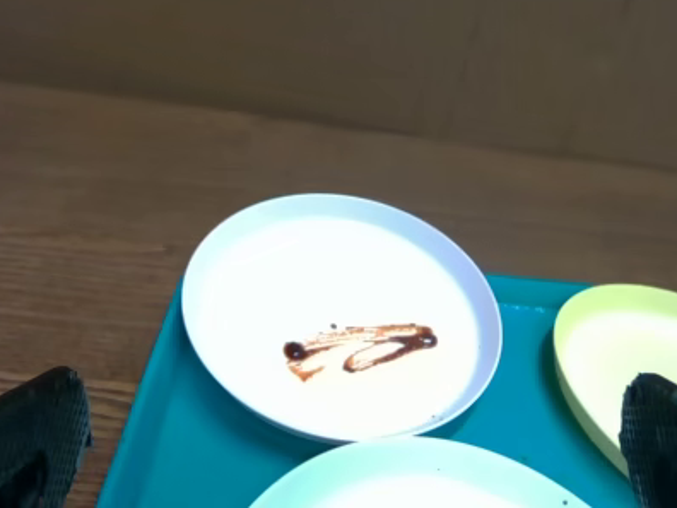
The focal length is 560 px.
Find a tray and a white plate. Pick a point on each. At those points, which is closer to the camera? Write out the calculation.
Tray: at (200, 457), depth ≈ 25.5 cm
White plate: at (317, 260), depth ≈ 37.0 cm
Comparison: 25.5 < 37.0
Closer: tray
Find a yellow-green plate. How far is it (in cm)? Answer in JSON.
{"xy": [633, 329], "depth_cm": 38.1}
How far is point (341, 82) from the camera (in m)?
0.585
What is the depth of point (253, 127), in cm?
57.5
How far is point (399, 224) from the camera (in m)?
0.383
